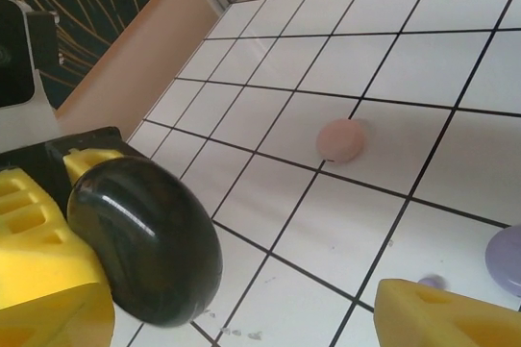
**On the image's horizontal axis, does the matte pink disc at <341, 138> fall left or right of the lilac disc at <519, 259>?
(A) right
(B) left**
(B)

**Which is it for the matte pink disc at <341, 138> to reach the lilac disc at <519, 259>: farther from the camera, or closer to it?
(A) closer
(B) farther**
(A)

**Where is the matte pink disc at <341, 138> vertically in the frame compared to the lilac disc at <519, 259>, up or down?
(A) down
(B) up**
(B)

